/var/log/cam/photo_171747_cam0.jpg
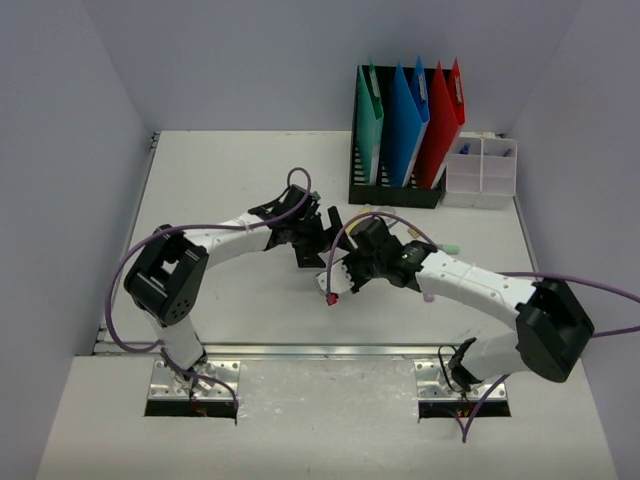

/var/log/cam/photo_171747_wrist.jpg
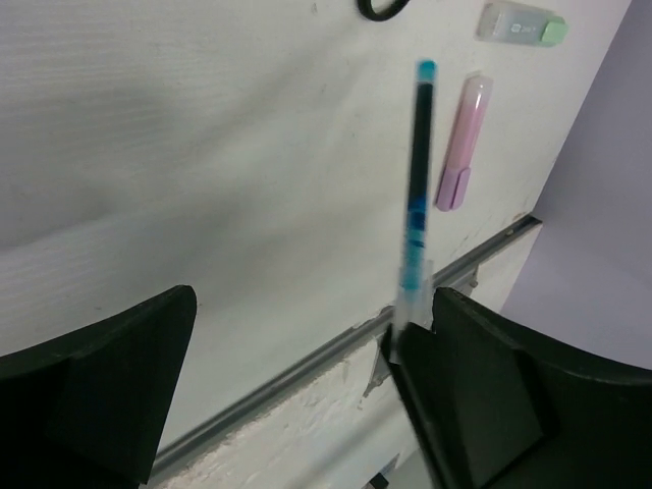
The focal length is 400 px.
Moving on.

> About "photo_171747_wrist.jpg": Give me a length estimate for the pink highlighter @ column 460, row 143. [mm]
about 115 mm
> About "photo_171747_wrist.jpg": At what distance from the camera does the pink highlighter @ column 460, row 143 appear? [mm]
about 324 mm
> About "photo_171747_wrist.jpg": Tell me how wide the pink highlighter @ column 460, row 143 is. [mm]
about 22 mm
